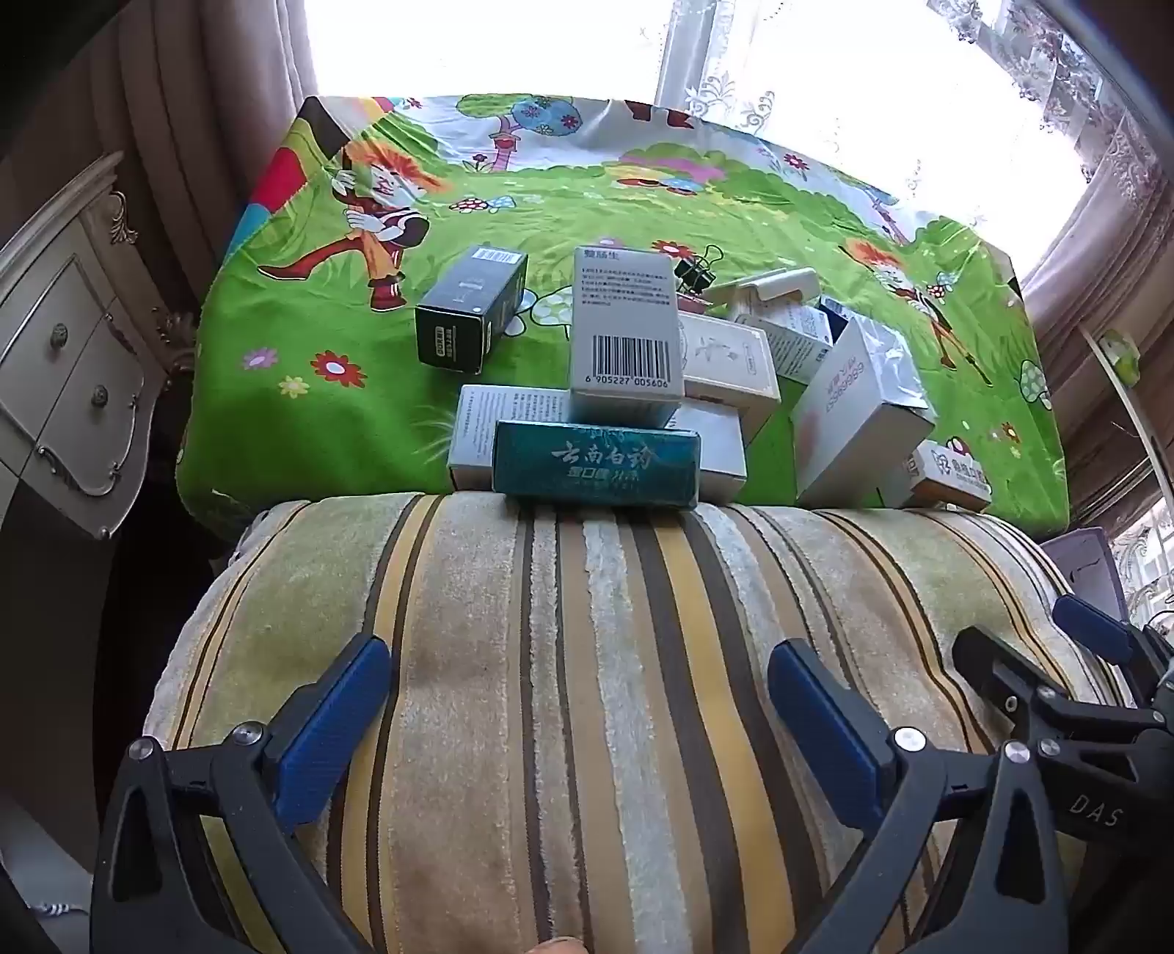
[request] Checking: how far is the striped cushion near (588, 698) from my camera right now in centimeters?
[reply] 10.3 centimeters
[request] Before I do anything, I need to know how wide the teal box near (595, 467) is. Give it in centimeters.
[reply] 2.6 centimeters
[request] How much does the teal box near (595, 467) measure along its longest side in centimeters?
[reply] 7.1 centimeters
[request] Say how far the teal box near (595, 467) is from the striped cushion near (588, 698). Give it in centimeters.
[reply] 7.7 centimeters
